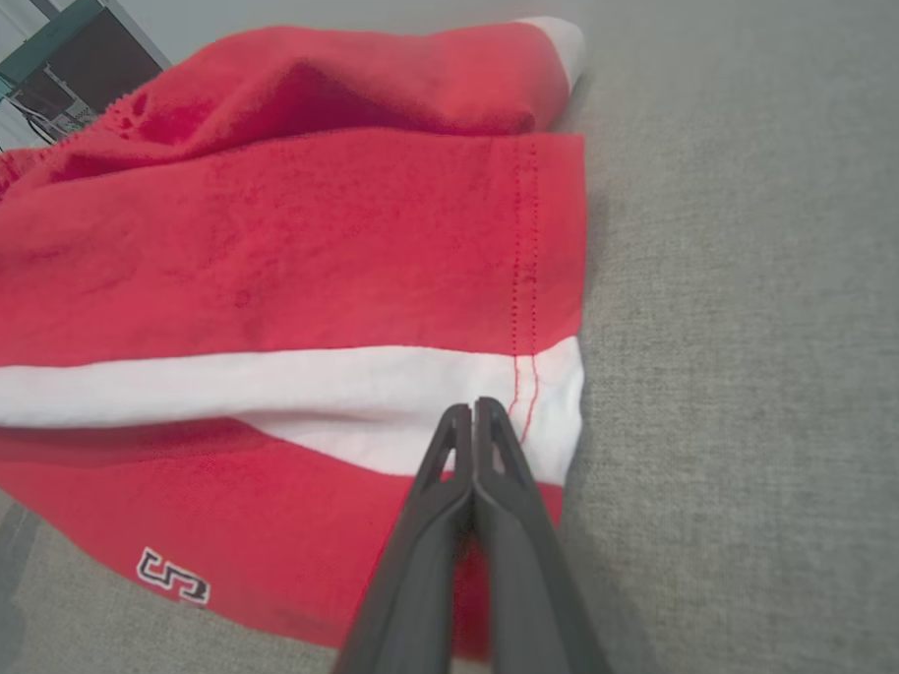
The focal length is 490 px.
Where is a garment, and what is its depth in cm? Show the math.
Location: (185, 305)
Edges: (204, 48), (220, 613)
Apparent span = √((220 − 204)² + (613 − 48)²) = 565 px
True span ≈ 14.5 cm
Depth = focal length × true span ÷ apparent span = 490 × 14.5 ÷ 565 = 12.6 cm
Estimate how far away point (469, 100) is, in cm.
12.7
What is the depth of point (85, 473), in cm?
12.2
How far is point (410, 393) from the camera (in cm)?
10.9
